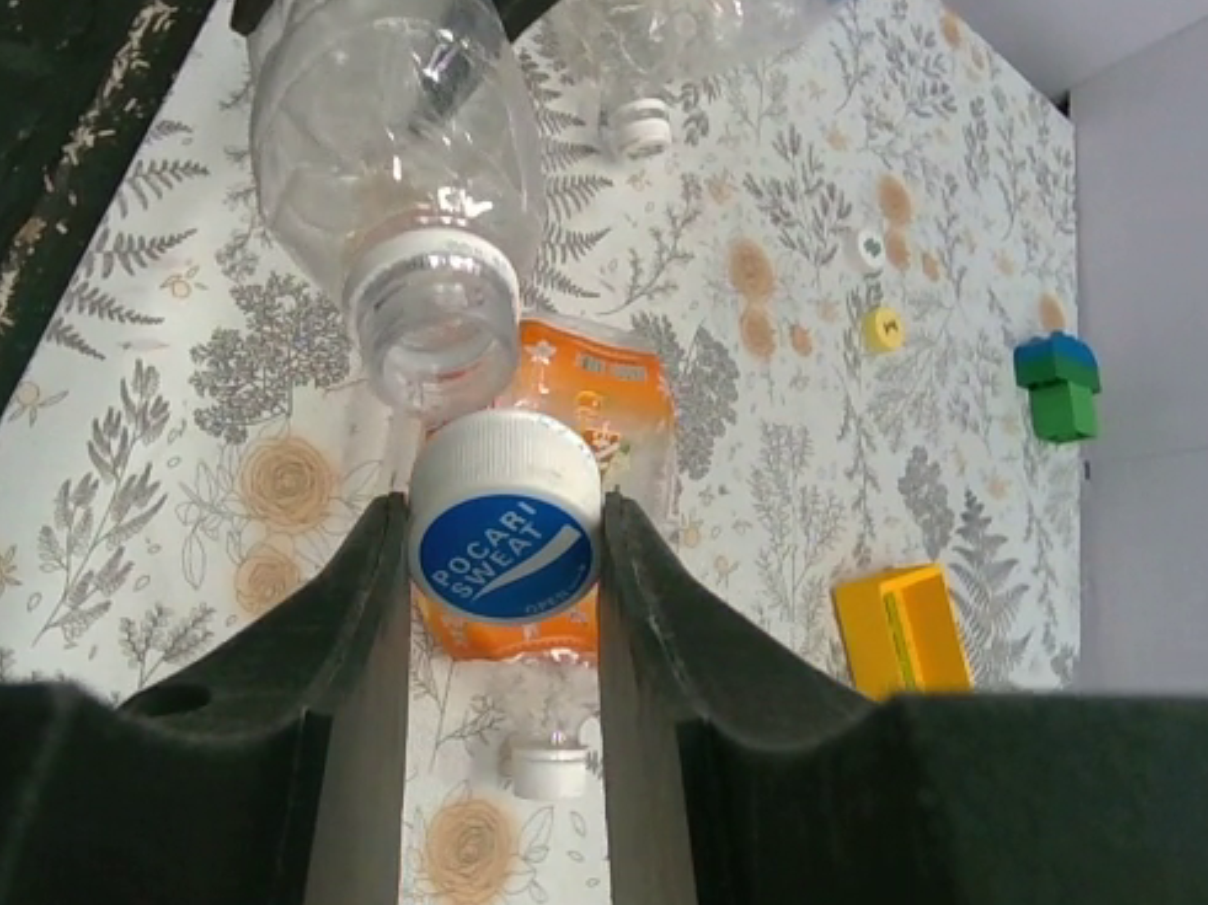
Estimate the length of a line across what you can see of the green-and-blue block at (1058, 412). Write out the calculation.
True size ≈ 4.5 cm
Opposite edges: (1031, 416), (1094, 408)
Size in pixels = √((1094 − 1031)² + (416 − 408)²) = 64 px
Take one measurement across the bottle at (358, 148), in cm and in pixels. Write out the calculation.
True size ≈ 5.8 cm
Opposite edges: (260, 181), (526, 93)
Size in pixels = √((526 − 260)² + (181 − 93)²) = 280 px
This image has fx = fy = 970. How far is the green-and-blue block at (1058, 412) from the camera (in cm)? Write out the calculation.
Distance = focal length × true size / size in pixels = 970 × 4.5 / 64 = 68.2 cm
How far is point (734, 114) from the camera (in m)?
0.624
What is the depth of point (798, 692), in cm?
7.5
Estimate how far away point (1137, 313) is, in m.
0.784
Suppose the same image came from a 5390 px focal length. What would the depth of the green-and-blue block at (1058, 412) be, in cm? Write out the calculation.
Distance = focal length × true size / size in pixels = 5390 × 4.5 / 64 = 379.0 cm
